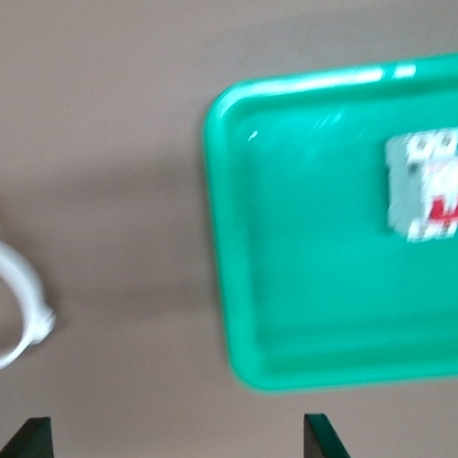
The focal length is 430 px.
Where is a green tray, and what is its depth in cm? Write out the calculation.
Pixel: (334, 301)
Edges: (377, 64), (409, 377)
Size in the image = sqrt((409 - 377)^2 + (377 - 64)^2) = 315 px
Real size: about 26.2 cm
Depth = focal length * real size / size in the image = 430 * 26.2 / 315 = 35.8 cm
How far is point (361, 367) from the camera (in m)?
0.386
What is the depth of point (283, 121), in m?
0.344
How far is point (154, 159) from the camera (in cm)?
35.7
